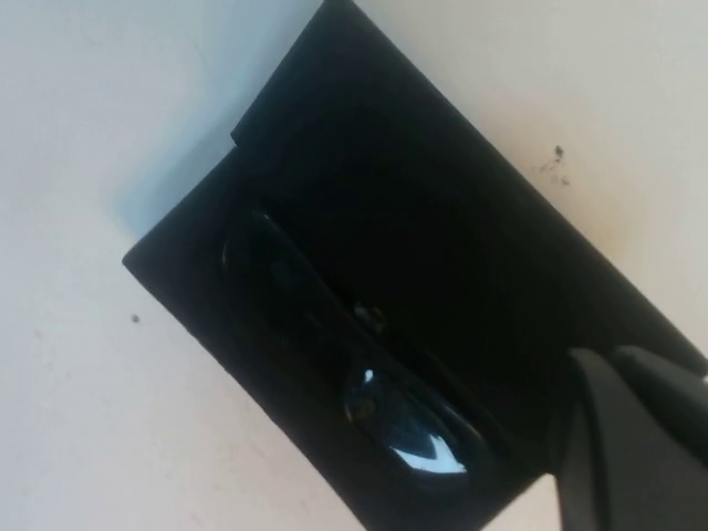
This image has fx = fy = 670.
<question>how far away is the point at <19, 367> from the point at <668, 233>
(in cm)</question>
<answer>approx 29.5cm</answer>
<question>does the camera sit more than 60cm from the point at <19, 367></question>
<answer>No.</answer>
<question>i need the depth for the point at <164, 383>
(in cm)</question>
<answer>31.0cm, roughly.</answer>
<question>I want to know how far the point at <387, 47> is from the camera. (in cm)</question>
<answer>It's about 23.3cm away.</answer>
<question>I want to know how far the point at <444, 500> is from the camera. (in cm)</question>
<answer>Maybe 24.8cm.</answer>
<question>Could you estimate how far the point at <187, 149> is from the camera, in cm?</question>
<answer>The depth is 30.7cm.</answer>
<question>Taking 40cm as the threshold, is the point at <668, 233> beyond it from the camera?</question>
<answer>No.</answer>
